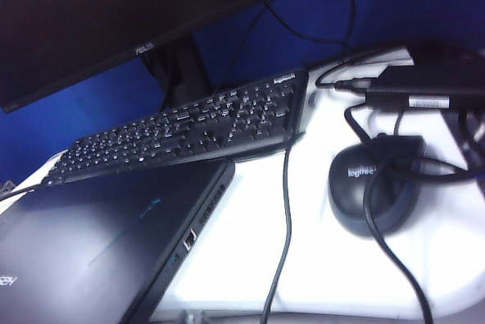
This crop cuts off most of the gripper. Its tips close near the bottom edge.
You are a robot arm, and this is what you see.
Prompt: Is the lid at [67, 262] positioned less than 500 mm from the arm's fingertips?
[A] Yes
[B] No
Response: A

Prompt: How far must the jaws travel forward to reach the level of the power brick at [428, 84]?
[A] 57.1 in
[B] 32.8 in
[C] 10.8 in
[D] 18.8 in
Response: C

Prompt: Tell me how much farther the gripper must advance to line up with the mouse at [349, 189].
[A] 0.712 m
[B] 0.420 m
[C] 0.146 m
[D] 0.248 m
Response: C

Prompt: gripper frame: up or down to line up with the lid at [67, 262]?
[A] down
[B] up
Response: A

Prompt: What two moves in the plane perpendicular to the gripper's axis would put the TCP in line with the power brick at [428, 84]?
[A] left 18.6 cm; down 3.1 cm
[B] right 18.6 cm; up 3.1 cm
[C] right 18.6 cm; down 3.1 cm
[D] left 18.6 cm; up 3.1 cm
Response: C

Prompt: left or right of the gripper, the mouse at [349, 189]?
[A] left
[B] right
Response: B

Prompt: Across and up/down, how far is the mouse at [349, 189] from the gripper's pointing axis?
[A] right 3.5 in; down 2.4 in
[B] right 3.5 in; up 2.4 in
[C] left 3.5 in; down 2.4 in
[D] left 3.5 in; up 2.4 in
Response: A

